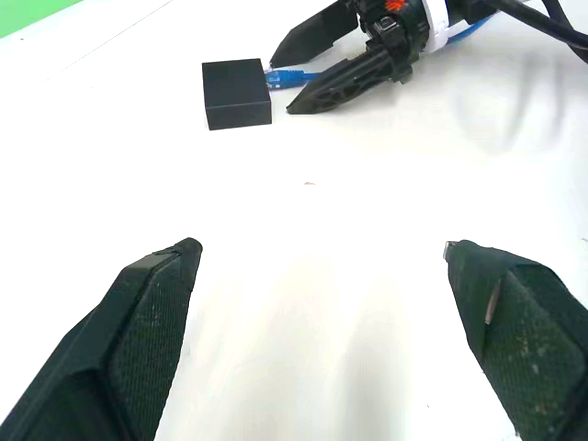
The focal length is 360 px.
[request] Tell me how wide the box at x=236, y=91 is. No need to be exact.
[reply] 5 centimeters, roughly.
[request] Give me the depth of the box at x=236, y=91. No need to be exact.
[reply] It's 26 centimeters away.
